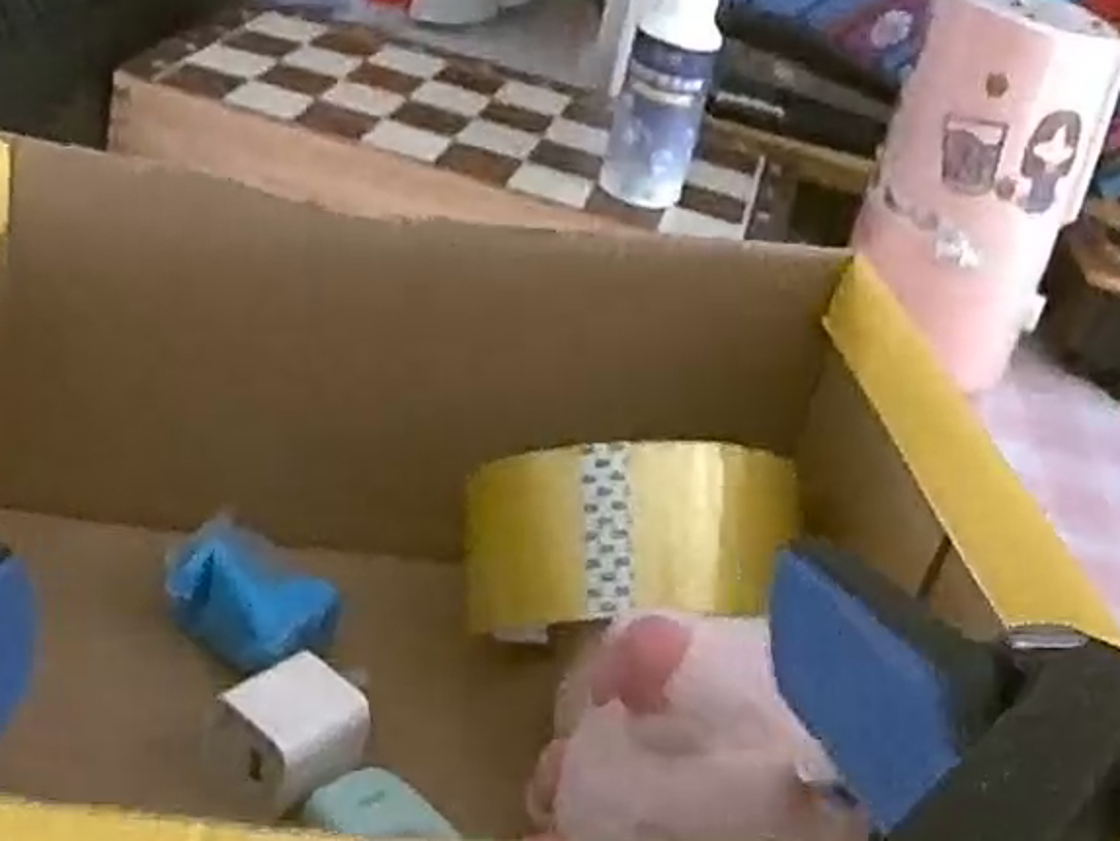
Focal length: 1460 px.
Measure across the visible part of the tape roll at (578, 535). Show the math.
Physical span ≈ 8.4 cm
Opposite edges: (465, 551), (799, 519)
Apparent span = √((799 − 465)² + (551 − 519)²) = 336 px
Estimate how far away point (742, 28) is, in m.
0.716
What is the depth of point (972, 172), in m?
0.537
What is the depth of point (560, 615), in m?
0.327
